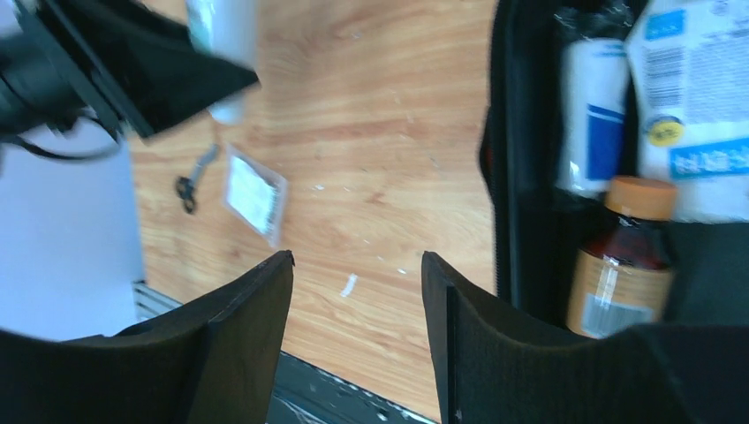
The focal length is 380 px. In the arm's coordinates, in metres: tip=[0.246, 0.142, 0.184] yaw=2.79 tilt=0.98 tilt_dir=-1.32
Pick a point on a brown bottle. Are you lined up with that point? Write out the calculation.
Brown bottle: pixel (623, 271)
Going straight down, the gripper lands at: (512, 218)
Gap right in the image ≈ 0.075 m
Gap up in the image ≈ -0.016 m
Image right, in the arm's axes = (cos(yaw), sin(yaw)) = (cos(2.79), sin(2.79)) = (-0.939, 0.344)
Image up, in the arm's axes = (-sin(yaw), cos(yaw)) = (-0.344, -0.939)
Move = gap right × image right + gap up × image up = 0.075 × (-0.939, 0.344) + (-0.016) × (-0.344, -0.939) = (-0.065, 0.041) m
Goal = tip + move = (0.246, 0.142) + (-0.065, 0.041) = (0.181, 0.183) m
Distance to move = √((-0.065)² + 0.041²) = 0.077 m
Lined up (within 0.02 m)? 0.077 ≥ 0.02, so no
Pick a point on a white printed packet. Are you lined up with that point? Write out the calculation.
White printed packet: pixel (687, 41)
Going straight down, the gripper lands at: (512, 218)
Gap right in the image ≈ 0.092 m
Gap up in the image ≈ 0.094 m
Image right, in the arm's axes = (cos(yaw), sin(yaw)) = (cos(2.79), sin(2.79)) = (-0.939, 0.344)
Image up, in the arm's axes = (-sin(yaw), cos(yaw)) = (-0.344, -0.939)
Move = gap right × image right + gap up × image up = 0.092 × (-0.939, 0.344) + 0.094 × (-0.344, -0.939) = (-0.119, -0.057) m
Goal = tip + move = (0.246, 0.142) + (-0.119, -0.057) = (0.127, 0.085) m
Distance to move = √((-0.119)² + (-0.057)²) = 0.132 m
Lined up (within 0.02 m)? 0.132 ≥ 0.02, so no
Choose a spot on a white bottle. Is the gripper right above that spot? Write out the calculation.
White bottle: pixel (222, 22)
Going straight down, the gripper lands at: (512, 218)
Gap right in the image ≈ -0.136 m
Gap up in the image ≈ 0.128 m
Image right, in the arm's axes = (cos(yaw), sin(yaw)) = (cos(2.79), sin(2.79)) = (-0.939, 0.344)
Image up, in the arm's axes = (-sin(yaw), cos(yaw)) = (-0.344, -0.939)
Move = gap right × image right + gap up × image up = -0.136 × (-0.939, 0.344) + 0.128 × (-0.344, -0.939) = (0.084, -0.167) m
Goal = tip + move = (0.246, 0.142) + (0.084, -0.167) = (0.330, -0.025) m
Distance to move = √(0.084² + (-0.167)²) = 0.187 m
Lined up (within 0.02 m)? 0.187 ≥ 0.02, so no
